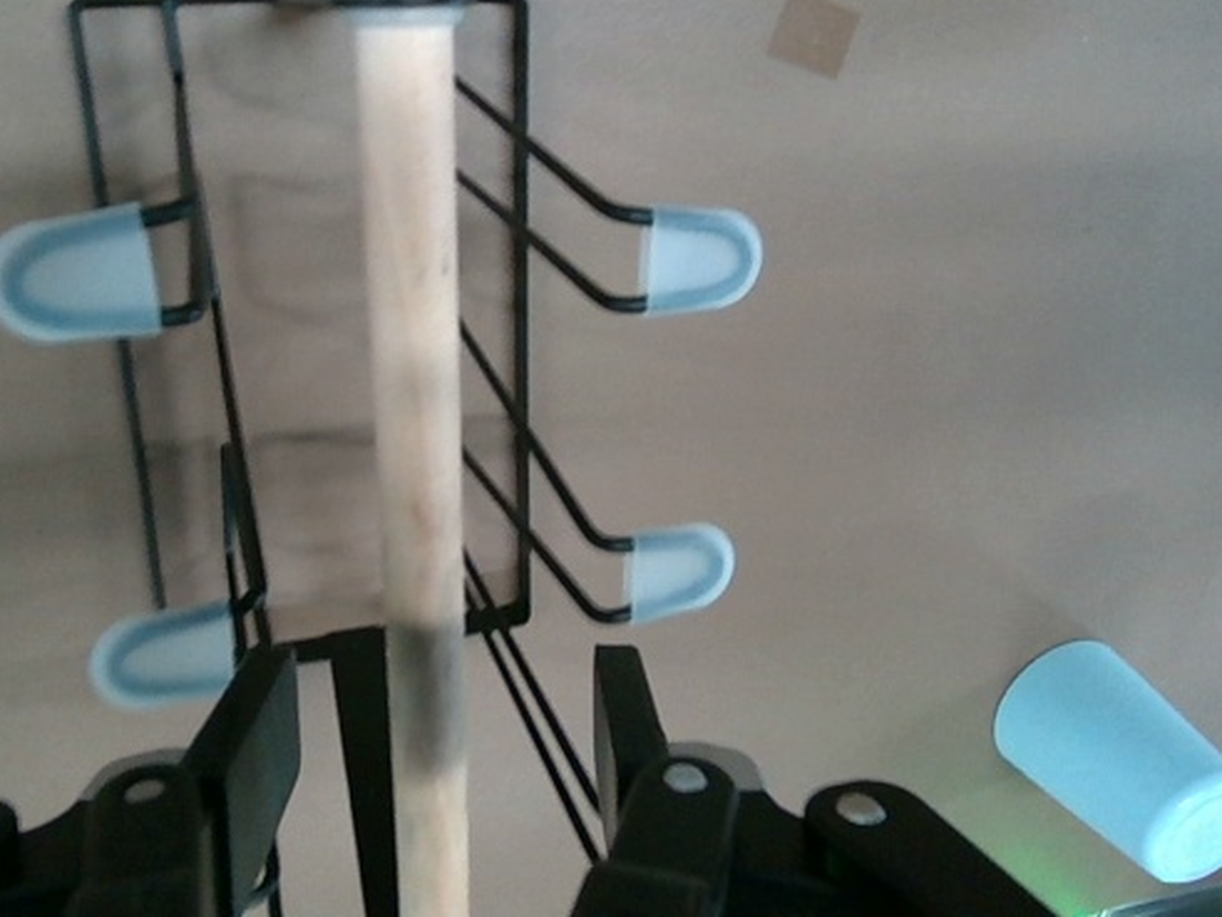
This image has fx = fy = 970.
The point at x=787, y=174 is 0.0 cm above the table.
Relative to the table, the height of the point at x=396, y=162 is 17.2 cm.
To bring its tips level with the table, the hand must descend 17.8 cm.
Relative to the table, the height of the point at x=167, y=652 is 15.1 cm.
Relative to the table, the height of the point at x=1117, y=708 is 3.7 cm.
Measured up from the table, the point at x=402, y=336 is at 17.2 cm.
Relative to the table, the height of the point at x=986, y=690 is 0.0 cm.
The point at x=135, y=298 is 15.1 cm above the table.
